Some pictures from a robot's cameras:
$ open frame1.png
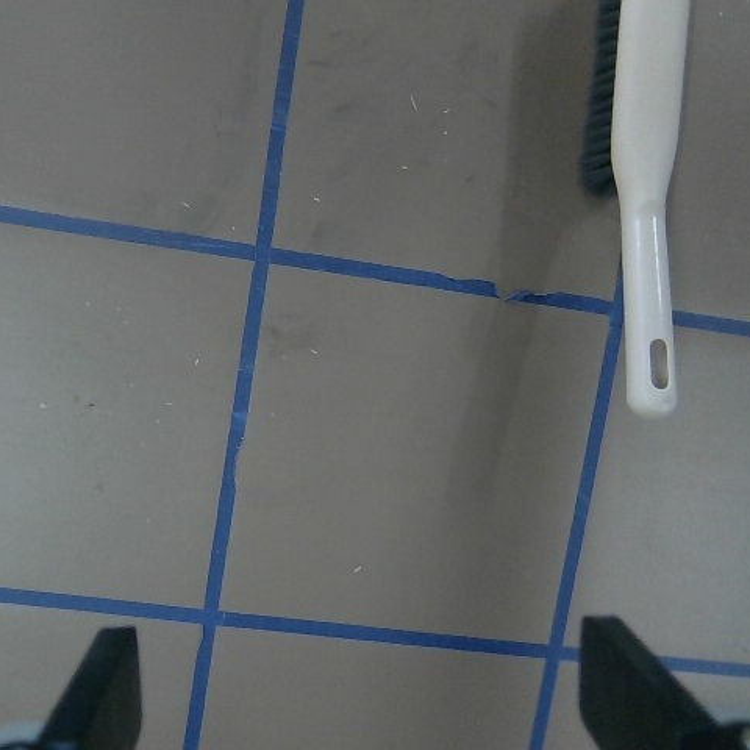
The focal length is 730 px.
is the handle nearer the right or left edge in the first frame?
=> right
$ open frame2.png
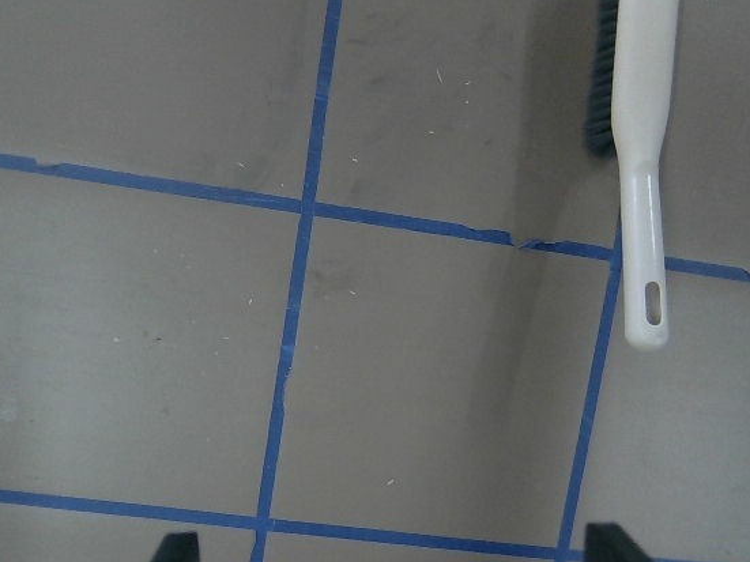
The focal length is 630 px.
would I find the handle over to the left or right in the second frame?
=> right
